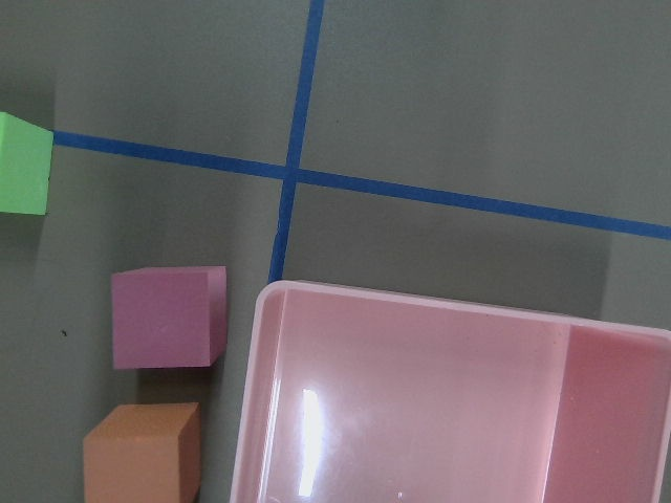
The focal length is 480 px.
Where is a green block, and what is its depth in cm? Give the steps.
Location: (26, 144)
Endpoints: (26, 123), (26, 213)
Size in pixels = 213 - 123 = 90 px
Physical size: about 6.1 cm
Depth = focal length * physical size / size in pixels = 480 * 6.1 / 90 = 32.5 cm
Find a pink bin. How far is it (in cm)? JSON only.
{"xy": [385, 397], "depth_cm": 37.6}
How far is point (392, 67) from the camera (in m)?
0.366
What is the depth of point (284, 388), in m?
0.372
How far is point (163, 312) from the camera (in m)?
0.305
